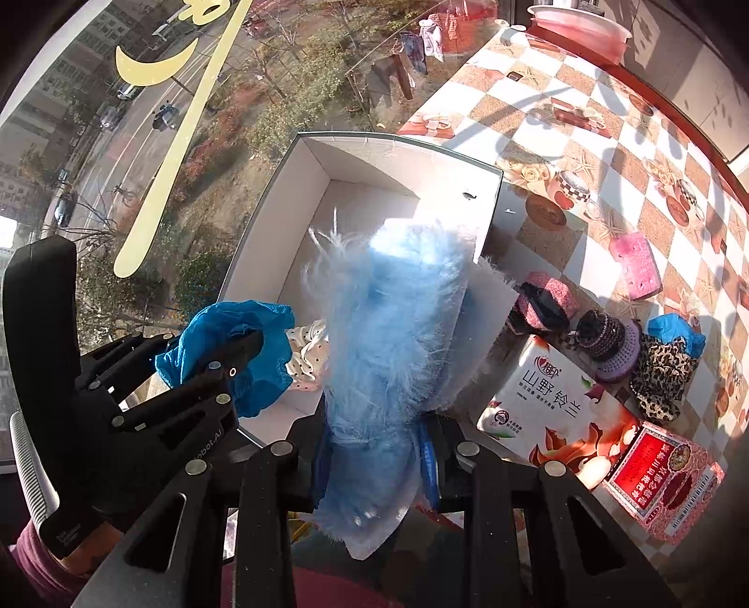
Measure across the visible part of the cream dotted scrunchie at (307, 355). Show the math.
Physical span ≈ 7.1 cm
Opposite edges: (306, 391), (308, 324)
Span in the image = √((308 − 306)² + (391 − 324)²) = 67 px
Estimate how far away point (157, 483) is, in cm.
6.9
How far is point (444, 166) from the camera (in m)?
0.225
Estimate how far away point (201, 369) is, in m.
0.130
